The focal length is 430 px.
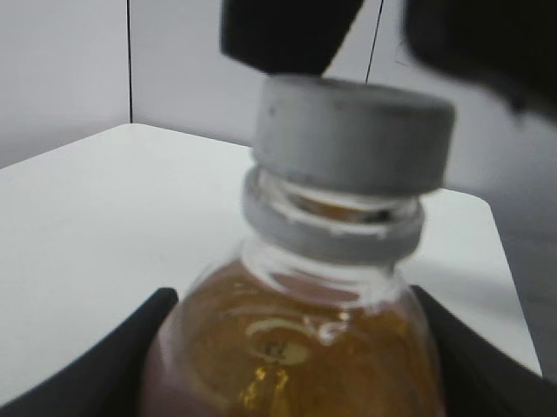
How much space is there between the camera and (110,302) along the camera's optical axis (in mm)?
326

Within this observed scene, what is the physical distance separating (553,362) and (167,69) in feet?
2.50

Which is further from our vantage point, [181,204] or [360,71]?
[360,71]

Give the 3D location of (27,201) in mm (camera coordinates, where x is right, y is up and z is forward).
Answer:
(-259, -7, 445)

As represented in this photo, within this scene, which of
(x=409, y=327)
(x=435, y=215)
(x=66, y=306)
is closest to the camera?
(x=409, y=327)

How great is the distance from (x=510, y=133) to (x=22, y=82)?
25.40 inches

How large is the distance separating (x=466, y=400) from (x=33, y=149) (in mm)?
659

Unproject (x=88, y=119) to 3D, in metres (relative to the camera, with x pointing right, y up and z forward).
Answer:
(-0.296, 0.116, 0.671)

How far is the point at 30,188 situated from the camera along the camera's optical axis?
0.47 metres

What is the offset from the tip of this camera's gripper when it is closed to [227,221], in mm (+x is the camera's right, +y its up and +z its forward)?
(-57, 6, 336)

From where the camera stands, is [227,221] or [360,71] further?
[360,71]

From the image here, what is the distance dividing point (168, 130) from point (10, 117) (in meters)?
0.21

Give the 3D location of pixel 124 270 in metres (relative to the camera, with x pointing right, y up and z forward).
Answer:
(-0.130, -0.064, 0.362)

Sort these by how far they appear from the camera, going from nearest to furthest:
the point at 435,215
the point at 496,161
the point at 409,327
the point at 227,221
1. the point at 409,327
2. the point at 227,221
3. the point at 435,215
4. the point at 496,161

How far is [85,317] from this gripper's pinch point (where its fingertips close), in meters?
0.24

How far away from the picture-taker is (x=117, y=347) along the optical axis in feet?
0.29

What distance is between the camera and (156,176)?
0.54 metres

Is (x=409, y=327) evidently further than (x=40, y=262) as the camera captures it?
No

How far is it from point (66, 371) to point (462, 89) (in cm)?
59.0

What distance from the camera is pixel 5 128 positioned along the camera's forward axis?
56.4 centimetres

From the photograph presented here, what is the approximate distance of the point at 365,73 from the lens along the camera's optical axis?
598mm

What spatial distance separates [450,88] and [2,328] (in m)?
0.55

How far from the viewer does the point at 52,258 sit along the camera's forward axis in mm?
366

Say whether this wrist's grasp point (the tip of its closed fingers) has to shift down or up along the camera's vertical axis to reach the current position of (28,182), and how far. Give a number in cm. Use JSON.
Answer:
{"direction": "up", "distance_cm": 4.8}

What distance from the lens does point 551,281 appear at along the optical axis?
0.63 metres

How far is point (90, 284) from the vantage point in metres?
0.34

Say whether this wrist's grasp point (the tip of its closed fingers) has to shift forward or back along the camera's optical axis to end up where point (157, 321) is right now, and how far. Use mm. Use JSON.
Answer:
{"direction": "back", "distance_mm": 21}
